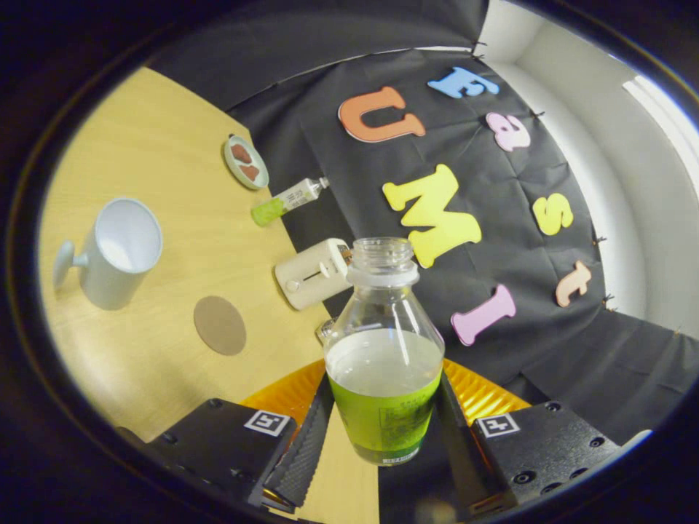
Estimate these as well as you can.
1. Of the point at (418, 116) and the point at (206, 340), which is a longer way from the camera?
the point at (418, 116)
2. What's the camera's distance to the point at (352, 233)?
75.3 cm
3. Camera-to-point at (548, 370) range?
59.3 cm
